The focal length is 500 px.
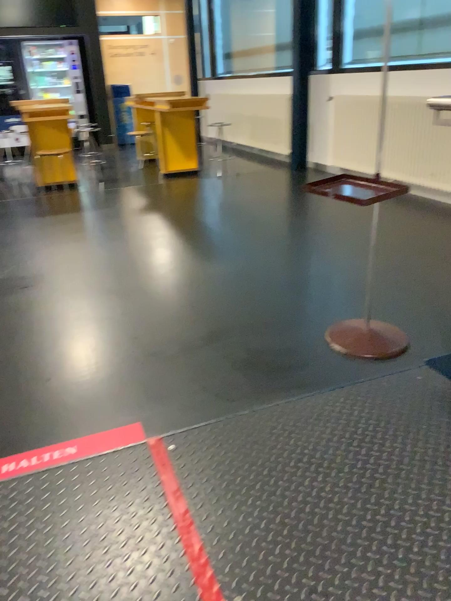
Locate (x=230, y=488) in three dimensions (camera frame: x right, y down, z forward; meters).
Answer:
(0.02, 0.56, 1.44)

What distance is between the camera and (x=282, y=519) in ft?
4.35

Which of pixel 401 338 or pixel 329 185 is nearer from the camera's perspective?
pixel 329 185

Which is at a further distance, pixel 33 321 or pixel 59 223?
pixel 59 223

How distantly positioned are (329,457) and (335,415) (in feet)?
0.72

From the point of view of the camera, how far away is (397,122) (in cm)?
460

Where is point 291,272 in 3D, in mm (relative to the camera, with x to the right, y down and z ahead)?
(399, -129, 2986)

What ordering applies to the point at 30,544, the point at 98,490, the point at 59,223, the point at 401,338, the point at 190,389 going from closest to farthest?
1. the point at 30,544
2. the point at 98,490
3. the point at 190,389
4. the point at 401,338
5. the point at 59,223

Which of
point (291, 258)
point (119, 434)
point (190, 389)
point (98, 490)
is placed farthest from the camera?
point (291, 258)

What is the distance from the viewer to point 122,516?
1.36m

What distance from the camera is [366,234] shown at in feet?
11.8

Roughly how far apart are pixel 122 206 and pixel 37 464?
349 centimetres

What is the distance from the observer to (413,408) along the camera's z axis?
1738 millimetres

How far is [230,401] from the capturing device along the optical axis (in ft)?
6.03

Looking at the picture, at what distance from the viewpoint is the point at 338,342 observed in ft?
7.06

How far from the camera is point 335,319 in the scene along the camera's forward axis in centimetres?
239

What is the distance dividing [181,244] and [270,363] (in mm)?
1739

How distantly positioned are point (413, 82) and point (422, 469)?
394 centimetres

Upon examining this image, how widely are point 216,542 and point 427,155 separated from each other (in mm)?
3950

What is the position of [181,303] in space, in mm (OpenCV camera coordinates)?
(-231, 47, 2648)

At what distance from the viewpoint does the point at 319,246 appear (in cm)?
341

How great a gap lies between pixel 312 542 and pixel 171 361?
1.02 metres

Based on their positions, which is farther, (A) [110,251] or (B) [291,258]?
(A) [110,251]
